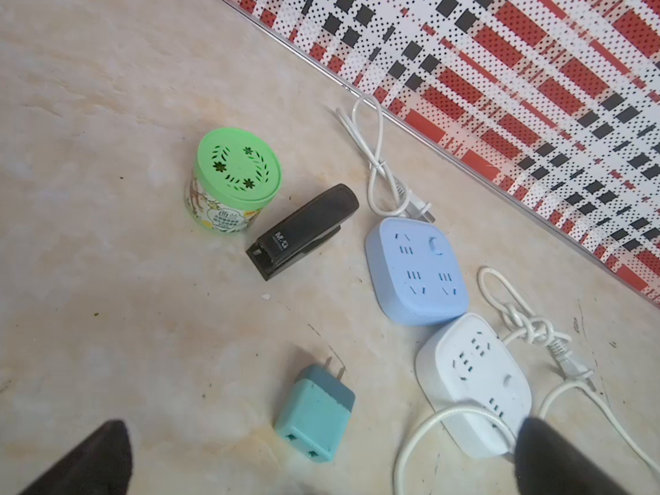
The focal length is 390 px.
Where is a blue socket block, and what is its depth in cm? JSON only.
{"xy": [316, 414], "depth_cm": 26.5}
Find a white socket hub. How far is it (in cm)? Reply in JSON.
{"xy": [467, 370], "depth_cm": 34.9}
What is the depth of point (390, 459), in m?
0.30
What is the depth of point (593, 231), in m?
0.69
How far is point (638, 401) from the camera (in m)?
0.51
